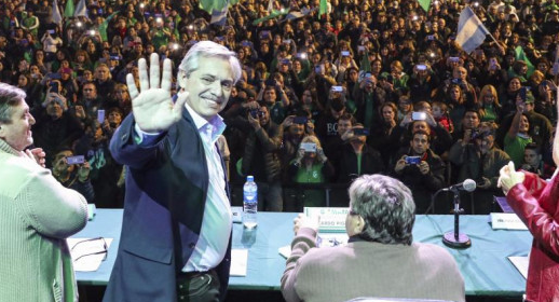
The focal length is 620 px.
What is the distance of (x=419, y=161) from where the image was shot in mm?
4631

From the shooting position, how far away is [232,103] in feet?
22.6

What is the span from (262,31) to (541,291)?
8.62 metres

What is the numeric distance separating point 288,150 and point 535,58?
5.51m

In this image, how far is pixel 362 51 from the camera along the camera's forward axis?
9.70 m

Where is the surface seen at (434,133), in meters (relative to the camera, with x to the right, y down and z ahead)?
(1.45, -0.17, 6.01)

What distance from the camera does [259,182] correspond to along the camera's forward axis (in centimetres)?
545

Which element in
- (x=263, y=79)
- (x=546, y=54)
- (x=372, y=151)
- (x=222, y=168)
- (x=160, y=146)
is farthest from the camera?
(x=546, y=54)

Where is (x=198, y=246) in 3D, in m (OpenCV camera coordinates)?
(-0.28, 0.33, 2.14)

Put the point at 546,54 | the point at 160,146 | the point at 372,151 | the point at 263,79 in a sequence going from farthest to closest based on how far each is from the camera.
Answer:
the point at 546,54 > the point at 263,79 > the point at 372,151 > the point at 160,146

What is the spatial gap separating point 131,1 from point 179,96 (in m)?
12.3

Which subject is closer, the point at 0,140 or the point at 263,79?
the point at 0,140

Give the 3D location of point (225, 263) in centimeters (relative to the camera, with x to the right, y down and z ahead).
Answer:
(-20, 42, 230)

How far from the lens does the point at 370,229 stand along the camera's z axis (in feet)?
6.44

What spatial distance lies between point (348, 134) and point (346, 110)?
6.11 feet

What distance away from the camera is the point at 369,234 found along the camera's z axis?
1965mm

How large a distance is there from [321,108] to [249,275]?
4.41 m

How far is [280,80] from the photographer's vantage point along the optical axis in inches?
291

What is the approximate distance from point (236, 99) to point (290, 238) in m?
3.63

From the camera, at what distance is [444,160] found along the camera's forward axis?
5.72m

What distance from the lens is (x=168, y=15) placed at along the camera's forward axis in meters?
12.7

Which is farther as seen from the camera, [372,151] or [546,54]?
[546,54]
